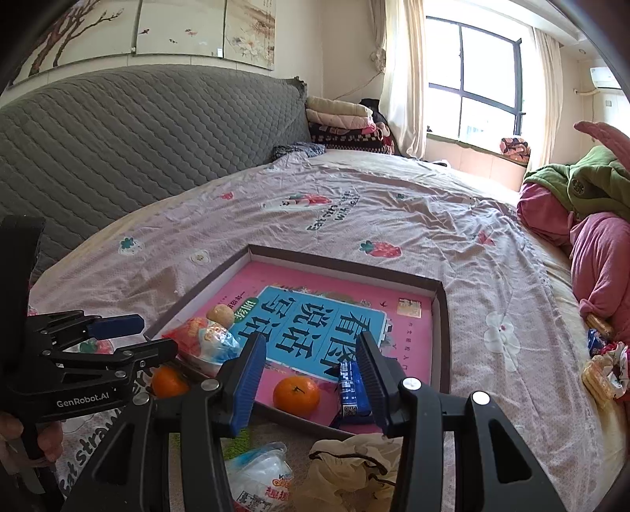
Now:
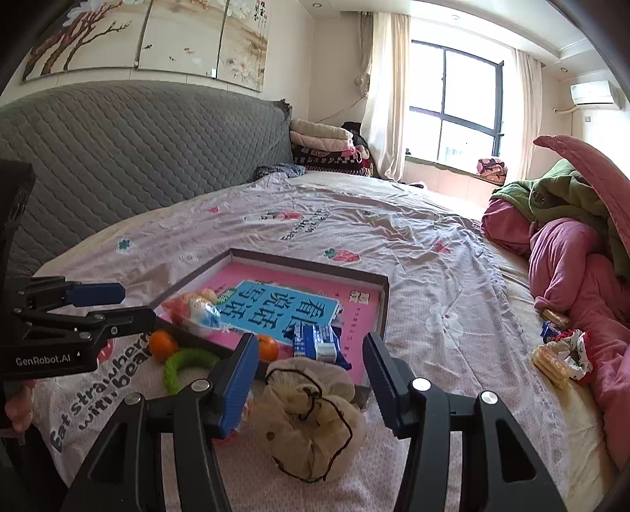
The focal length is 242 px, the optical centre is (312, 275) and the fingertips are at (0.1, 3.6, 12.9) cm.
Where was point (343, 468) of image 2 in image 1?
out of view
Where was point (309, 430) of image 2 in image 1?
[363, 502]
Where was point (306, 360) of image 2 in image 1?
[366, 437]
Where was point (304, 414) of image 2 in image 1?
[359, 489]
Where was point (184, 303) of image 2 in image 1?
[191, 336]
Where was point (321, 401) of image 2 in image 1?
[384, 481]
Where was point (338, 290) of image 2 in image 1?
[383, 298]
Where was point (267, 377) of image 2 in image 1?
[312, 453]
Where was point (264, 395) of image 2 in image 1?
[310, 477]
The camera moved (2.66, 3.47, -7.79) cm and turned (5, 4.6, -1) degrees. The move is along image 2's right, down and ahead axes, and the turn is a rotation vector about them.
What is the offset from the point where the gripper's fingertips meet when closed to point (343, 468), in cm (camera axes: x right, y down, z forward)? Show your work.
Same point in image 1: out of view, so can't triangulate
Depth by eye ≈ 14.4 cm
Right of the camera ≈ 2.4 cm
Down from the camera ≈ 15.1 cm
Offset = (right, down, depth) - fingertips = (2.4, 15.1, 14.4) - (0.1, 3.6, 12.9) = (2.3, 11.5, 1.5) cm
Between the fingers? no
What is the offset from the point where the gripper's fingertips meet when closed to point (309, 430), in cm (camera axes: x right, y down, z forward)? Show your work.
Same point in image 1: (363, 502)
Lens distortion: too large to triangulate
Depth by eye ≈ 17.1 cm
Right of the camera ≈ -0.3 cm
Down from the camera ≈ 12.9 cm
Offset = (right, down, depth) - fingertips = (-0.3, 12.9, 17.1) - (0.1, 3.6, 12.9) = (-0.4, 9.3, 4.2) cm
Between the fingers? no
